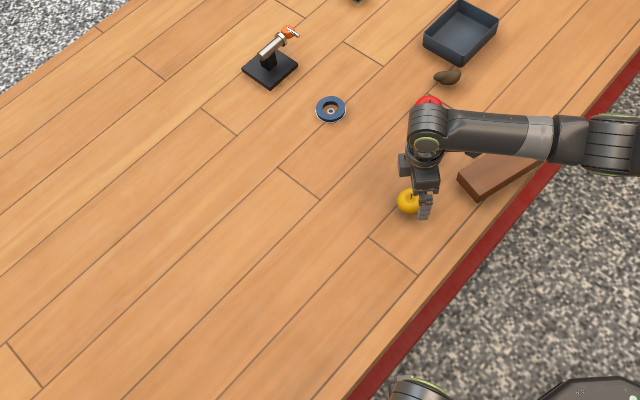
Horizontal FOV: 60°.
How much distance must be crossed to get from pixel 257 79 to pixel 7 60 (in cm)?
193.1

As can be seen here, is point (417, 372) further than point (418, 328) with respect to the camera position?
Yes

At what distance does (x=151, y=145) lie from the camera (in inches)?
50.64

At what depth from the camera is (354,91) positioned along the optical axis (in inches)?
51.76

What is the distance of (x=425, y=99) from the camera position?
1.233 m

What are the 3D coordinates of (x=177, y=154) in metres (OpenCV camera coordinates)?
(-0.325, -0.104, 1.269)

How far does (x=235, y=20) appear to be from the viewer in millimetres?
1456

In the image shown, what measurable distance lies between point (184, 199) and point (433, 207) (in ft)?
1.751

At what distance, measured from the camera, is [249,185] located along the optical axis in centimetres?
121.5

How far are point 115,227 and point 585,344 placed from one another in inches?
60.09

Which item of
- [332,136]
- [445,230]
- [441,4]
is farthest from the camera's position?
[441,4]

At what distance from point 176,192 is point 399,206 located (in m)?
0.486

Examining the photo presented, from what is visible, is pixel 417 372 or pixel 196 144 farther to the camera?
pixel 417 372

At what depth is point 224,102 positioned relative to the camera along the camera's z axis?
52.34 inches

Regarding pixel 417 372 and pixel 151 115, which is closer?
pixel 151 115

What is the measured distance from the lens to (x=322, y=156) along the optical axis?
4.054 feet

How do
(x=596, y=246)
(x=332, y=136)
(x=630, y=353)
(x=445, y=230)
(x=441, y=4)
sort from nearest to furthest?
(x=445, y=230)
(x=332, y=136)
(x=441, y=4)
(x=630, y=353)
(x=596, y=246)

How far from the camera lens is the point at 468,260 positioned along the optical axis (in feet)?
5.455

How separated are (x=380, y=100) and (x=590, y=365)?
3.881 feet

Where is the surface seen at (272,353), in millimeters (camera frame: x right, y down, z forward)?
(-89, 286, 1038)

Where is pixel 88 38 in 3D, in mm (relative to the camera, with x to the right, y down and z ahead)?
(-610, -426, 1467)

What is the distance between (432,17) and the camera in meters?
1.407

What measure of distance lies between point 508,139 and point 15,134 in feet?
3.687
